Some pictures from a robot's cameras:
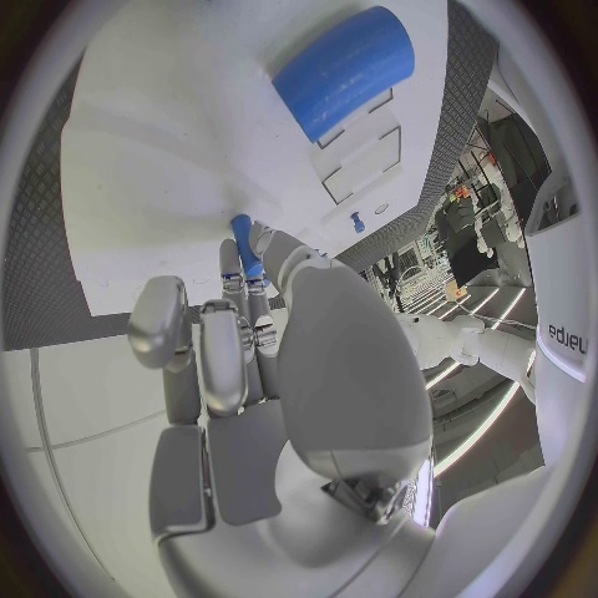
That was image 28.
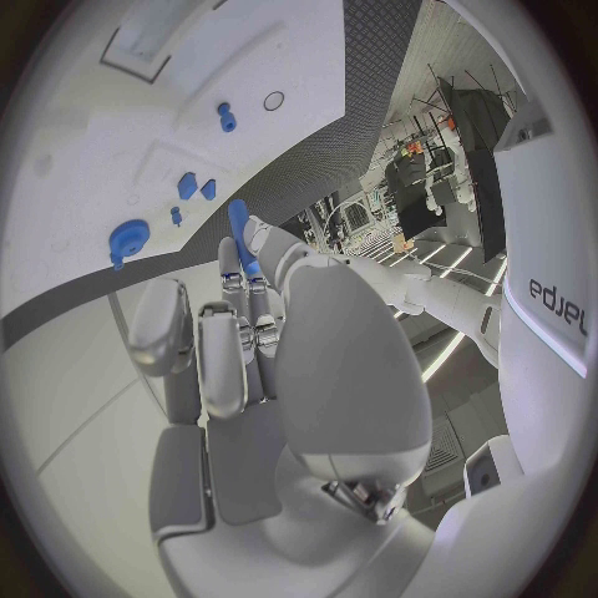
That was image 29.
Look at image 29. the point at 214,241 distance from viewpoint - 42.9 cm
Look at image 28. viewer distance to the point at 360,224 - 19.5 cm
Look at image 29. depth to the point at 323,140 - 23.3 cm
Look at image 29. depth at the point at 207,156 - 14.8 cm
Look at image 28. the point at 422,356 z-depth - 31.0 cm
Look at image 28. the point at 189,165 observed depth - 7.5 cm
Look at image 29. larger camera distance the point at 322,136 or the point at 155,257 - the point at 155,257
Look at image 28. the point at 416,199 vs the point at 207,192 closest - the point at 207,192
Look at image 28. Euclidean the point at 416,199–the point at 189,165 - 33.3 cm
